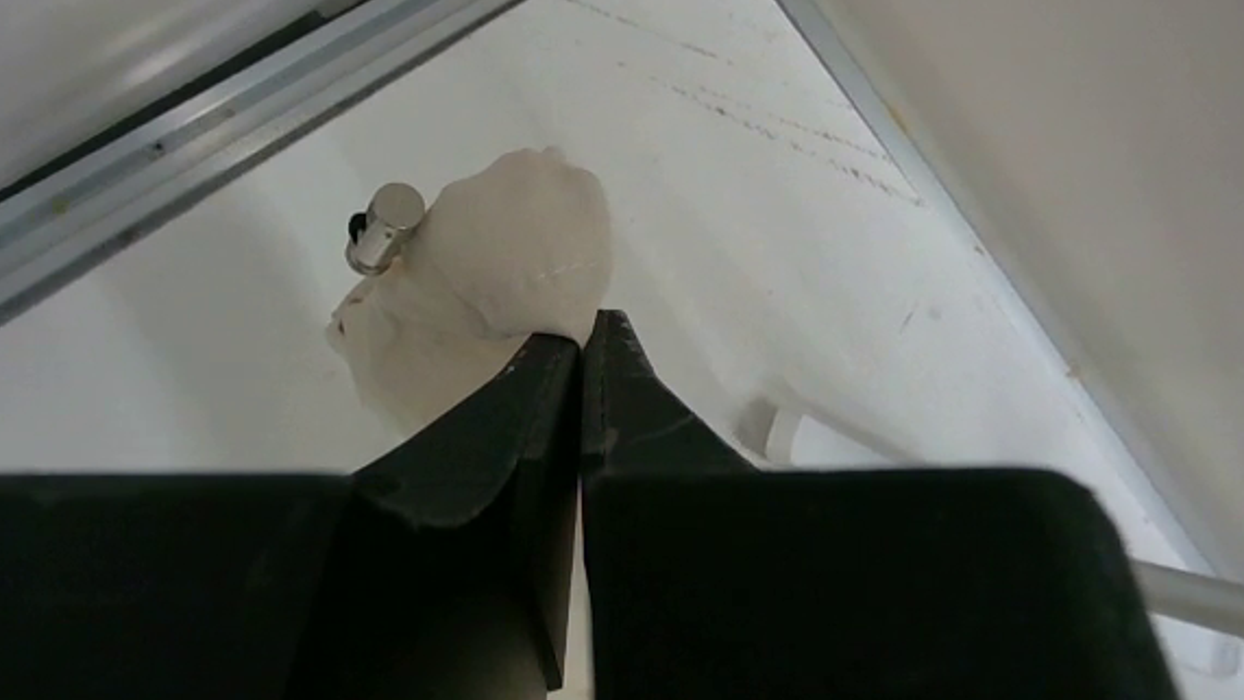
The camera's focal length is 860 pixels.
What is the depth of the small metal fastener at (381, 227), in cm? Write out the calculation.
True size ≈ 1.7 cm
Endpoints: (353, 267), (410, 187)
Size in pixels = √((410 - 353)² + (267 - 187)²) = 98 px
Depth = focal length · true size / size in pixels = 860 · 1.7 / 98 = 14.9 cm
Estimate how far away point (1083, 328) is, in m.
0.571
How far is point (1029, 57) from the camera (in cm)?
47.6
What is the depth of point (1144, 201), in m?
0.476
